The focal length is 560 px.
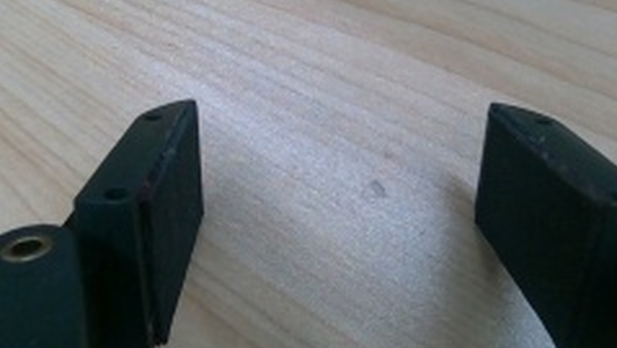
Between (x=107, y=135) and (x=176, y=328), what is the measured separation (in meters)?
0.042

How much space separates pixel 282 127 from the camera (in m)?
0.117

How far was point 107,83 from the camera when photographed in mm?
120

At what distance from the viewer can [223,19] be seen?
12.8cm

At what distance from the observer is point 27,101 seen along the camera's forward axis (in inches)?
4.64

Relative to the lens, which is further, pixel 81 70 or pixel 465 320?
pixel 81 70

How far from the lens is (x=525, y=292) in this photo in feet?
0.272

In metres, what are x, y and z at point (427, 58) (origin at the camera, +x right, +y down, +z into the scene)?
(0.027, -0.026, 0.125)

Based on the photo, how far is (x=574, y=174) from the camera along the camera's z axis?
7.3cm

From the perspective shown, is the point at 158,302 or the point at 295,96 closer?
the point at 158,302

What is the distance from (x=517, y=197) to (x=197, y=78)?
0.233 feet

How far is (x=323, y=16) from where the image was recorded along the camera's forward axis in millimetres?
129

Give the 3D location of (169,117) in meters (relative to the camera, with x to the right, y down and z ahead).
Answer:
(-0.022, -0.009, 0.087)

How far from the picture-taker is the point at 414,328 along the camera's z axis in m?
0.101

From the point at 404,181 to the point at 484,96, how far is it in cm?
2.8

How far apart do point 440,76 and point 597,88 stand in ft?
0.112

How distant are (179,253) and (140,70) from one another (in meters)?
0.057

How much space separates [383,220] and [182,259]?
42 mm

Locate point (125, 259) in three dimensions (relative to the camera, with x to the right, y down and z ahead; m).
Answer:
(-0.021, 0.010, 0.066)

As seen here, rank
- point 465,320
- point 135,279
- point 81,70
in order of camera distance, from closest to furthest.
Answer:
point 135,279 < point 465,320 < point 81,70

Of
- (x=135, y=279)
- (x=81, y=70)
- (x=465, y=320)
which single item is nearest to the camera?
(x=135, y=279)

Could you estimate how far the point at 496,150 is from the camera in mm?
89

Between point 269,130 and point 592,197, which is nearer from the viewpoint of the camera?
point 592,197
